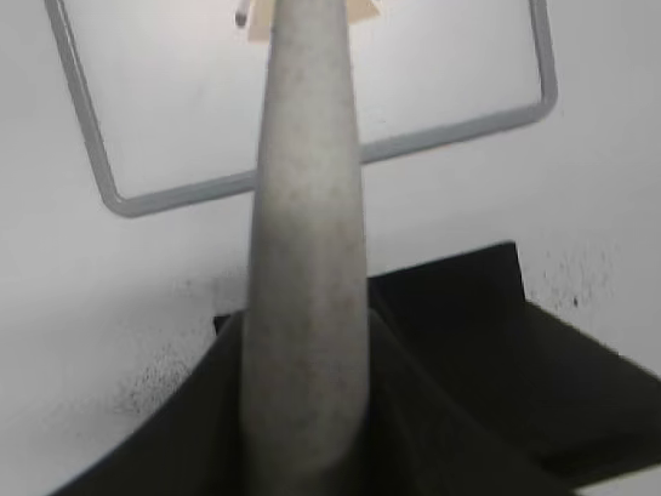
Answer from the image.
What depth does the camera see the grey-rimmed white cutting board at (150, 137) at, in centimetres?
26.9 centimetres
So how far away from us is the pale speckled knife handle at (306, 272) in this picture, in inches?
3.3 inches
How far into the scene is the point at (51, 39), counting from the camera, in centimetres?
26.0 centimetres
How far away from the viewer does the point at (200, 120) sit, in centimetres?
27.0 centimetres
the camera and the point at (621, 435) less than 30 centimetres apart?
yep
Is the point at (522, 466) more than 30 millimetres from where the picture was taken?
yep
